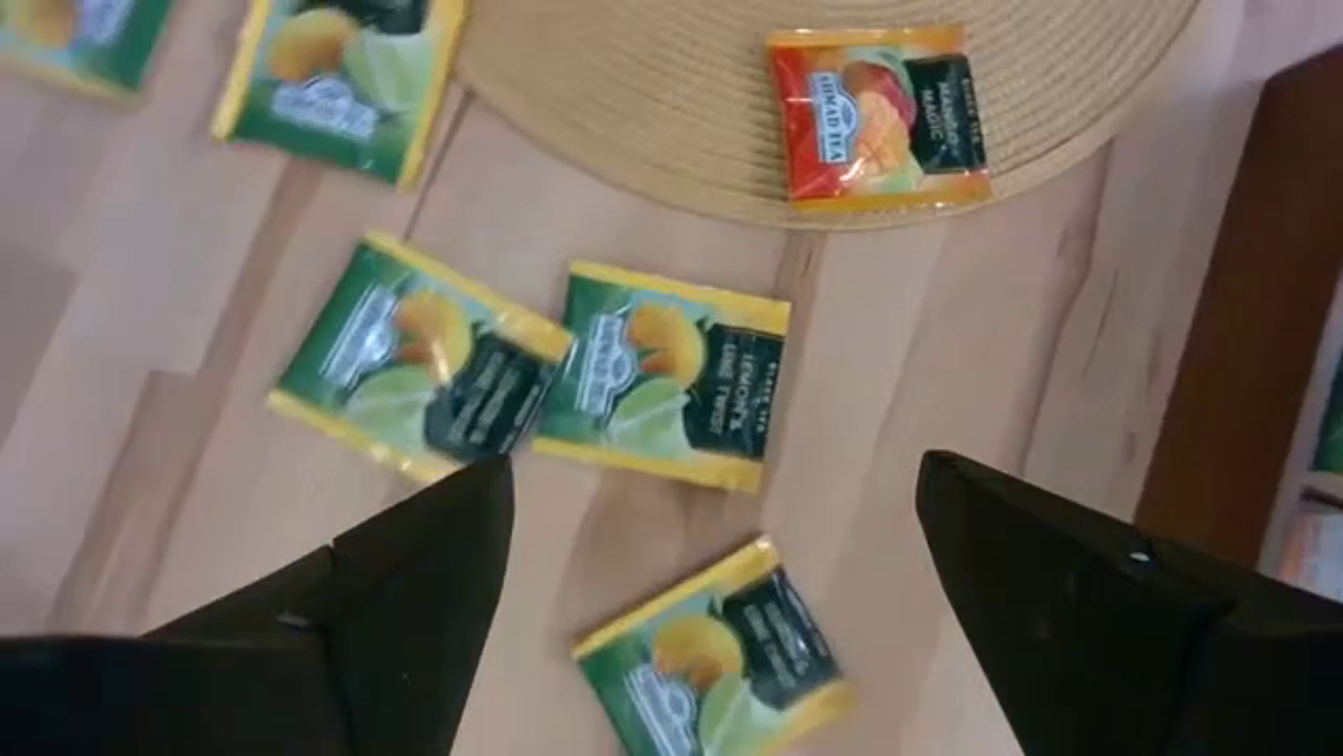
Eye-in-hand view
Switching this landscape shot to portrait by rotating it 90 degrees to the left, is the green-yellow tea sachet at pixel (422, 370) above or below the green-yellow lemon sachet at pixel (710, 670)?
below
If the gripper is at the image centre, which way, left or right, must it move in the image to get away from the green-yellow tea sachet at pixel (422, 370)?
right
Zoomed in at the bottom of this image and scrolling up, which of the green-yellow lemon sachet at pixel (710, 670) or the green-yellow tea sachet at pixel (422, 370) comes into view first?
the green-yellow lemon sachet
